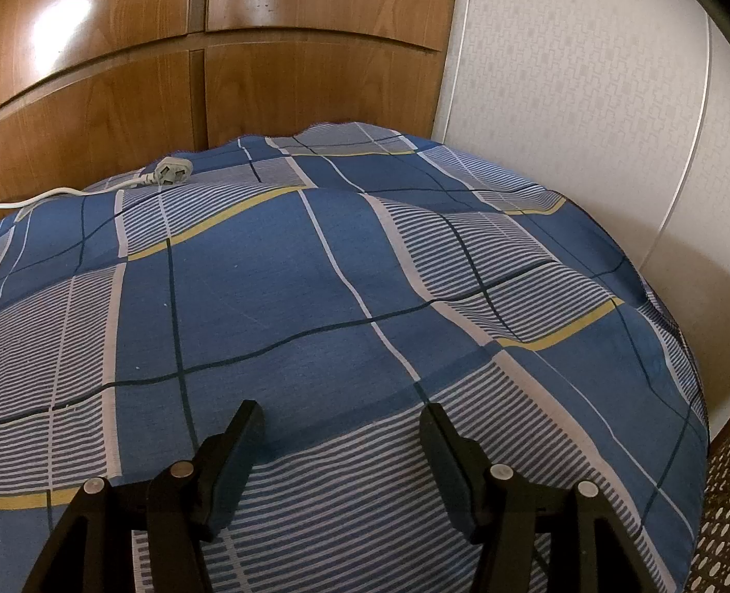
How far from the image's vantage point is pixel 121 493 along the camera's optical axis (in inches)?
2.08

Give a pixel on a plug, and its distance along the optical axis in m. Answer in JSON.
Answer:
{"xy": [173, 172], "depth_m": 0.235}

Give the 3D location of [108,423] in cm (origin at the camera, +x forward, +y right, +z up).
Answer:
(8.9, -10.2, -4.9)

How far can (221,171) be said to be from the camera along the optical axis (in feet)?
0.90

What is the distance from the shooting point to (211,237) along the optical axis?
18.0 cm

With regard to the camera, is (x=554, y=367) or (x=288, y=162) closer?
(x=554, y=367)

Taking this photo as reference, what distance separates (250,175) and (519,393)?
278 mm

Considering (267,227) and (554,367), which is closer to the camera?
(554,367)

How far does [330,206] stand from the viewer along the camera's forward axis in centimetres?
18.8

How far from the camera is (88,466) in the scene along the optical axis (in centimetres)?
7.3

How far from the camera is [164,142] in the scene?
0.30m

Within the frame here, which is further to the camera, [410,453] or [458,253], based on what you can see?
[458,253]

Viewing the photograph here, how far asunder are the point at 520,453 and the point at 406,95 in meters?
0.51

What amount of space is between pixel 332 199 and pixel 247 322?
9.4 centimetres

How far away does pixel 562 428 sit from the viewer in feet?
0.33

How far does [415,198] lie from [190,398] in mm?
238

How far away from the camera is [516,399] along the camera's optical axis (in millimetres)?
117

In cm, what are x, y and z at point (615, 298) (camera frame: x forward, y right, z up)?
(17.2, 17.6, 0.3)
